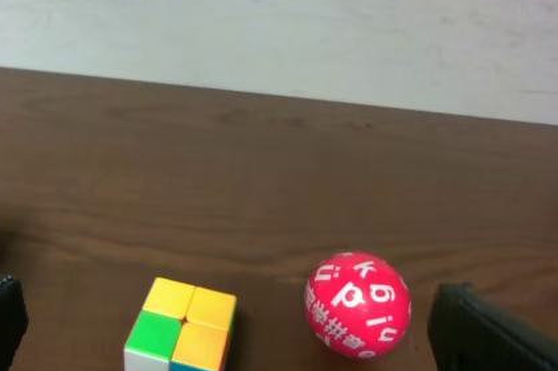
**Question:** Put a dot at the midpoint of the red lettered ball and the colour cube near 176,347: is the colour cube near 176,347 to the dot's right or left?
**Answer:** left

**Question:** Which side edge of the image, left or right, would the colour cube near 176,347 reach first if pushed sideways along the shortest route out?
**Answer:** left

